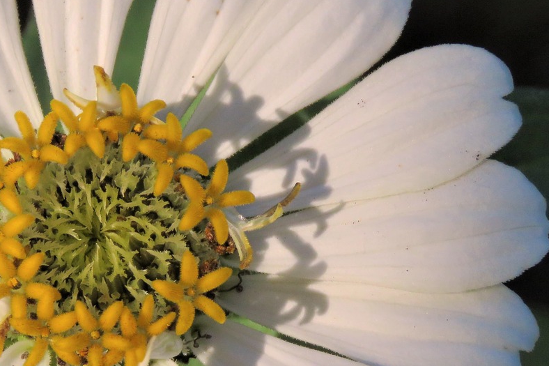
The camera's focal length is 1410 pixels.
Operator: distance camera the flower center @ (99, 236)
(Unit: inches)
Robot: 4.1 inches
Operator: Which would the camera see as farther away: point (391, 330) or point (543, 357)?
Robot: point (543, 357)
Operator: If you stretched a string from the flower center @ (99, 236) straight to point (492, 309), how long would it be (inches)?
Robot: 1.1 inches
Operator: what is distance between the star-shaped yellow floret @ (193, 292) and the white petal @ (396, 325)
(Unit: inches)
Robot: 0.6 inches
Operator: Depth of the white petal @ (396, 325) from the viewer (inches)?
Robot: 3.9 inches
